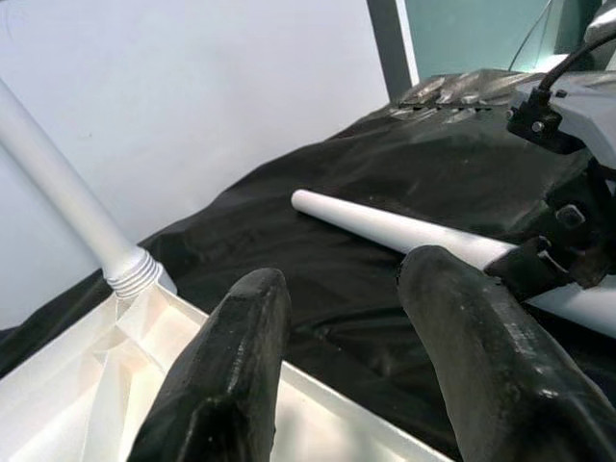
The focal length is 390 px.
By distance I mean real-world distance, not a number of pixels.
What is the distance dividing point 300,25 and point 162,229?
1.272 ft

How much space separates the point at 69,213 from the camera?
33.5cm

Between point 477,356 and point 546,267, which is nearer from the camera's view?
point 477,356

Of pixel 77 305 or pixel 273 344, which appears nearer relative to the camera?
pixel 273 344

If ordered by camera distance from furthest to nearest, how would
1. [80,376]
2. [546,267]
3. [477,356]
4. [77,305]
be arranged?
[77,305]
[80,376]
[546,267]
[477,356]

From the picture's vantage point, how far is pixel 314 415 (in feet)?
0.710

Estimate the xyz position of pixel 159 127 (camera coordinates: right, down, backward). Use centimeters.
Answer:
(-20.3, -13.6, -51.8)

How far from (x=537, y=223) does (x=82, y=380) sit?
0.335 meters

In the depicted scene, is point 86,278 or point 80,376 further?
point 86,278

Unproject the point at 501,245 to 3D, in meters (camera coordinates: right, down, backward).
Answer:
(0.112, 0.010, -0.232)

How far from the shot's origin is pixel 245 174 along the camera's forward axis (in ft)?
2.002

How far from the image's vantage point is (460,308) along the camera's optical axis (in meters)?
0.071

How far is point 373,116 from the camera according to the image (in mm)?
621

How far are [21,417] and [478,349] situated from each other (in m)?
0.339

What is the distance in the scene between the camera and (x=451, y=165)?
41.5cm

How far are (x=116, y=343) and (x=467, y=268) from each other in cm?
32.3

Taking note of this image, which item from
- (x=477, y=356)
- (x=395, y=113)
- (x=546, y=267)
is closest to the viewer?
(x=477, y=356)

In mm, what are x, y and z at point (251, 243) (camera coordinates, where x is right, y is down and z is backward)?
(-66, 15, -428)

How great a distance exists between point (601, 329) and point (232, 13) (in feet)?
1.850

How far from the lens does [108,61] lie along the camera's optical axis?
467 millimetres

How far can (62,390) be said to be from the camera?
11.63 inches

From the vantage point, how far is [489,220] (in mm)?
327

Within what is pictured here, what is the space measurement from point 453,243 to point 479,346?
210 millimetres
